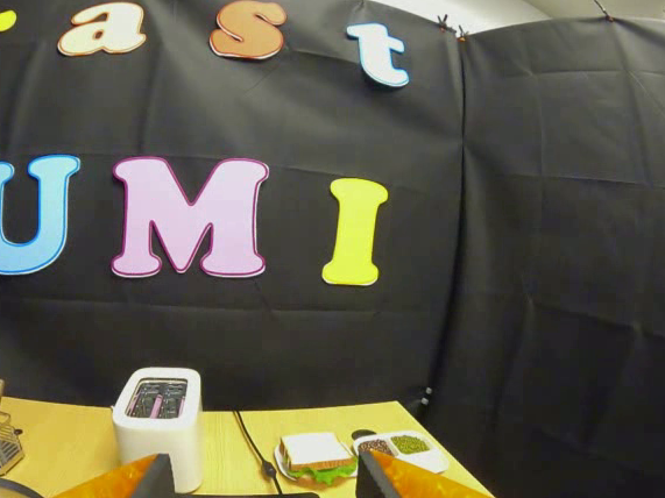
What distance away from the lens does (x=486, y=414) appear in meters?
0.893

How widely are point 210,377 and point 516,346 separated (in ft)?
2.606

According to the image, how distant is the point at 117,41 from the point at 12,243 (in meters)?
0.635

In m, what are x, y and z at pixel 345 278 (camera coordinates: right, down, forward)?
(0.033, 0.084, 0.952)

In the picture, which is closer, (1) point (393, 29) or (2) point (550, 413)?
(2) point (550, 413)

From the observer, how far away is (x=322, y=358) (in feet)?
3.050

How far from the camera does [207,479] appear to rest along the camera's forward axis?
0.464 m

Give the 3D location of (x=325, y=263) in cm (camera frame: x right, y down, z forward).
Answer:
(-1.7, 4.0, 92.9)

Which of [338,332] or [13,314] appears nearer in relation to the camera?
[13,314]

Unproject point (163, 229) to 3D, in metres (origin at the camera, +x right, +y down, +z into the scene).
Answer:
(-0.370, -0.056, 0.774)

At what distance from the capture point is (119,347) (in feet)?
2.405

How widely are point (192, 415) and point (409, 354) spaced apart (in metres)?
0.733

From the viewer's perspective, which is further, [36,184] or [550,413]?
[550,413]

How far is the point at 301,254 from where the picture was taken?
2.963 feet

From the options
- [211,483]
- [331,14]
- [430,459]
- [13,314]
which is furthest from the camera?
[331,14]

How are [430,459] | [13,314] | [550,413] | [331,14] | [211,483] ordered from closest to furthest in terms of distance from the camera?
[211,483], [430,459], [13,314], [550,413], [331,14]

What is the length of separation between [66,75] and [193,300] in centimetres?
73.4

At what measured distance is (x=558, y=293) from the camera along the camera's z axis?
82.2 centimetres

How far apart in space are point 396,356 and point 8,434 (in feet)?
3.187

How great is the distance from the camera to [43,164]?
652 millimetres

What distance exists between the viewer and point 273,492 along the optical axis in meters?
0.451

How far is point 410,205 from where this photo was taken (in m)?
1.030

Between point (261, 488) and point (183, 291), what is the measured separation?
514 millimetres
